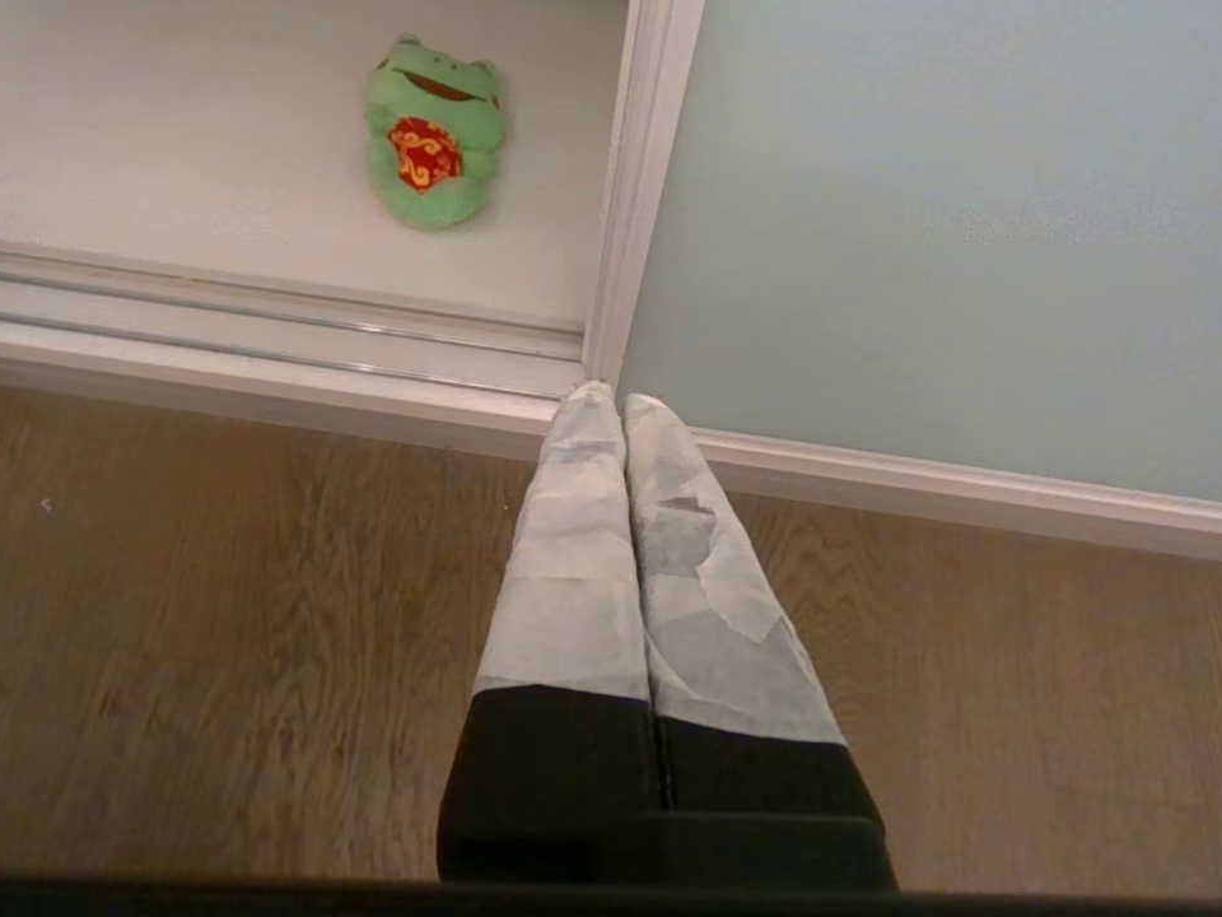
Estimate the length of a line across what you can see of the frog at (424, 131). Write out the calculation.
Real size ≈ 12.1 cm
Endpoints: (369, 131), (504, 131)
Size in the image = 504 − 369 = 135 px
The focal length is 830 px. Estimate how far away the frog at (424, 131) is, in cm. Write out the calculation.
Distance from the camera = focal length × real size ÷ size in the image = 830 × 12.1 ÷ 135 = 74.4 cm
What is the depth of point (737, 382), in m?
0.603
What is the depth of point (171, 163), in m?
0.772
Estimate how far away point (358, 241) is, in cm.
74.5
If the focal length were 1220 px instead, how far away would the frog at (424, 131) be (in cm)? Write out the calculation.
Distance from the camera = focal length × real size ÷ size in the image = 1220 × 12.1 ÷ 135 = 109.3 cm
